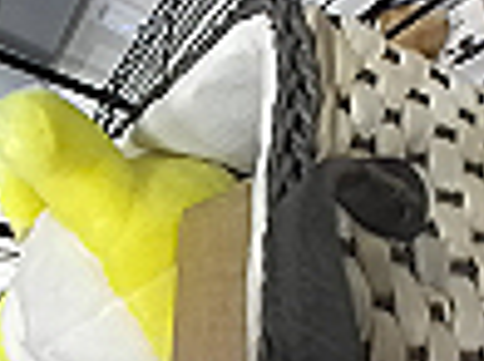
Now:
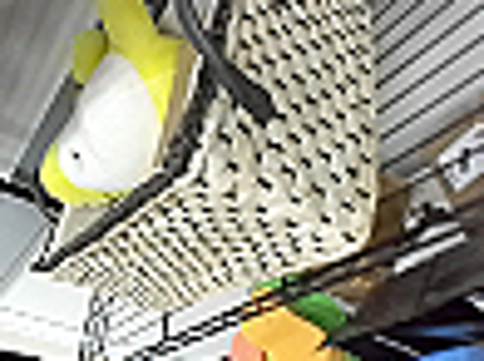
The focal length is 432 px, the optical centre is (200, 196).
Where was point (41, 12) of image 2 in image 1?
out of view
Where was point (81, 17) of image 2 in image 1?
out of view
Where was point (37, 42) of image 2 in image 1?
out of view
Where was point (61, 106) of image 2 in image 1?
out of view
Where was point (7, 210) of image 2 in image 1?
out of view
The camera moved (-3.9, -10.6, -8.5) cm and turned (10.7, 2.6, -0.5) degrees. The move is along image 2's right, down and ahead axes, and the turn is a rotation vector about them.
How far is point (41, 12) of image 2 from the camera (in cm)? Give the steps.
In image 1: out of view, so can't triangulate
Depth by eye ~ 63.8 cm
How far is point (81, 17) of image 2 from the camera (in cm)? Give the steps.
In image 1: out of view, so can't triangulate
Depth by eye ~ 63.8 cm
